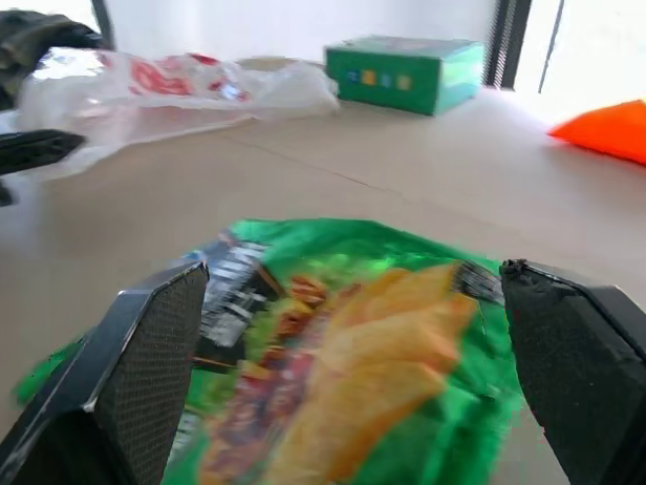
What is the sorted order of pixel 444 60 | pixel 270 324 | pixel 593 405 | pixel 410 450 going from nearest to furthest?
pixel 593 405 < pixel 410 450 < pixel 270 324 < pixel 444 60

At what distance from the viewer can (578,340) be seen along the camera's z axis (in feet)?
0.227

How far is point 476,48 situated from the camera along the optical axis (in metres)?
0.500

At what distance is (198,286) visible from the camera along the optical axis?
0.097 meters

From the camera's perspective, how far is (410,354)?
13.8cm

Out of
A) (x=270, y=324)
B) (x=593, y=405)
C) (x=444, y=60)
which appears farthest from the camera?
(x=444, y=60)

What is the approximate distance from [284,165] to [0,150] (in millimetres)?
218

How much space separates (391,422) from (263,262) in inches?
3.92

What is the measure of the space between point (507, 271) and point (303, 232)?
120mm

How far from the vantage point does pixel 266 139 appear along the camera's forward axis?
0.456 metres

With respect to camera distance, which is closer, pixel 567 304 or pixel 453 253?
pixel 567 304

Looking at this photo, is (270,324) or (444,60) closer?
(270,324)

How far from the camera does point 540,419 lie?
0.264 feet

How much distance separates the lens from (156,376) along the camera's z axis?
2.74 inches

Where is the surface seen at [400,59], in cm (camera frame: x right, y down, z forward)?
(8.8, -21.0, 47.3)

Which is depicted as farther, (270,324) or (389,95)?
(389,95)

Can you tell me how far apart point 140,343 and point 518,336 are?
0.077m

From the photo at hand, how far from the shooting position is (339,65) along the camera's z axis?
0.523m

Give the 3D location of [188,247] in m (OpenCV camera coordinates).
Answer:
(-0.091, 0.003, 0.278)

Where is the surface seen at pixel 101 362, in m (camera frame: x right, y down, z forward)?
(-0.032, 0.018, 0.059)

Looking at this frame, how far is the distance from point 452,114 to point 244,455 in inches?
18.35

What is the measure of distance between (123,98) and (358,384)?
40.0cm

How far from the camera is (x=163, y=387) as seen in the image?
2.84 inches
